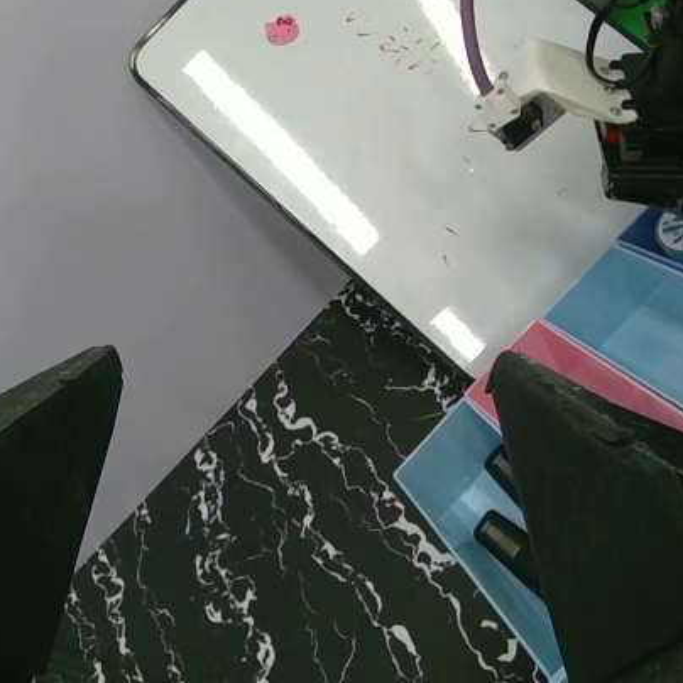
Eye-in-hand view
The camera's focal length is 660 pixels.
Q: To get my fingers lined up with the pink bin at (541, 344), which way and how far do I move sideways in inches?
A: 6.3 to the right
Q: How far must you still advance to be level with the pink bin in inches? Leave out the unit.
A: 7.3
